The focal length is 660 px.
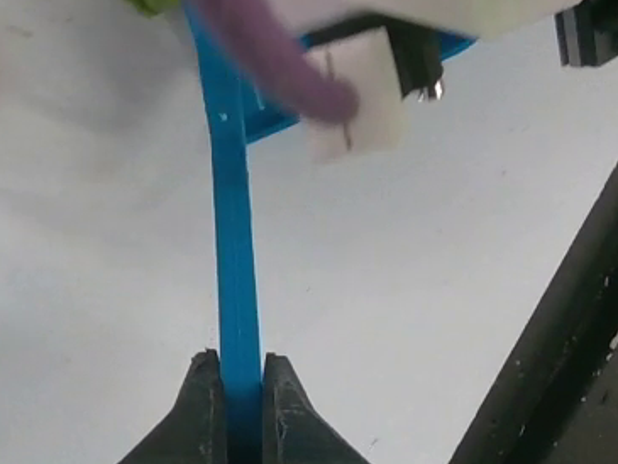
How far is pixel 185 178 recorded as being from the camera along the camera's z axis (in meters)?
0.257

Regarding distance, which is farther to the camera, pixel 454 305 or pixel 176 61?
pixel 454 305

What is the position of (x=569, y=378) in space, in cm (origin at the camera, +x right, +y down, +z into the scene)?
(12.0, 6.8, 31.1)

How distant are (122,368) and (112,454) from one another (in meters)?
0.041

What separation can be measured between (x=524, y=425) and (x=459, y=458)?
0.034m

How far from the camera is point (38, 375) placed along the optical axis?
0.262 metres

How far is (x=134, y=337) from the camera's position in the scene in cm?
26.6

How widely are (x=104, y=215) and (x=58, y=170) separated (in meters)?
0.024

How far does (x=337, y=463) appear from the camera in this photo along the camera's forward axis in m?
0.082

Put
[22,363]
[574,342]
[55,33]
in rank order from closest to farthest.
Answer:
[55,33] < [22,363] < [574,342]

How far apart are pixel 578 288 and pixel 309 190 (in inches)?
5.26

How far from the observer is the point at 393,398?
294mm

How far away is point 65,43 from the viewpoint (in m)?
0.240

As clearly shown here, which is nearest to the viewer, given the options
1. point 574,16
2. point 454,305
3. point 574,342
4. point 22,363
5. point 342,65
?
point 342,65

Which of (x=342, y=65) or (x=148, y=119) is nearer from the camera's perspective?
(x=342, y=65)

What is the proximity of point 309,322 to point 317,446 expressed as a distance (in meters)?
0.191

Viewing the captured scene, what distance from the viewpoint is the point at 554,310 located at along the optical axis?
0.304m

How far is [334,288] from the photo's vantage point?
27.8 centimetres

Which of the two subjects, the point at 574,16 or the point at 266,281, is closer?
the point at 574,16

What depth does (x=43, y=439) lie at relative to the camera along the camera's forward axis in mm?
268

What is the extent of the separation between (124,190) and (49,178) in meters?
0.028

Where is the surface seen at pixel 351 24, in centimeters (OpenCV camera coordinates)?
(0.7, -3.6, 11.9)

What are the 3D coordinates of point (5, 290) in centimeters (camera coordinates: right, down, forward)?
(-12.0, 2.3, 25.3)
